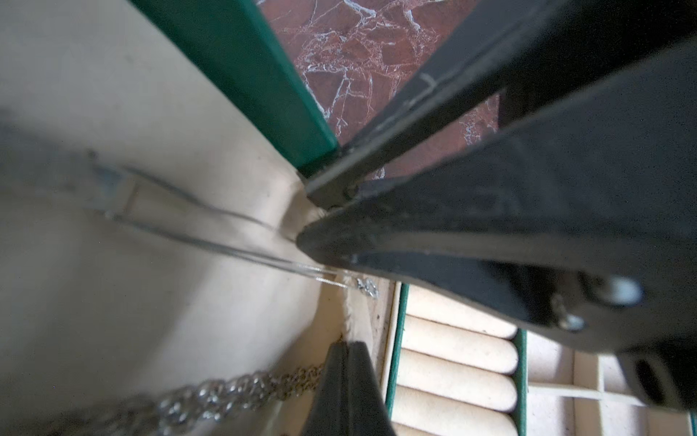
Operator: Give me the range from the camera to the surface at x=433, y=411. Answer in a sentence.
Robot: The surface at x=433, y=411 sits about 6.7 inches away.
Operator: Give me the range from the camera to the surface at x=499, y=385. Answer in a sentence.
Robot: The surface at x=499, y=385 sits about 6.8 inches away.
Operator: Give me the range from the camera to the surface at x=310, y=398. Answer in a sentence.
Robot: The surface at x=310, y=398 sits about 3.9 inches away.
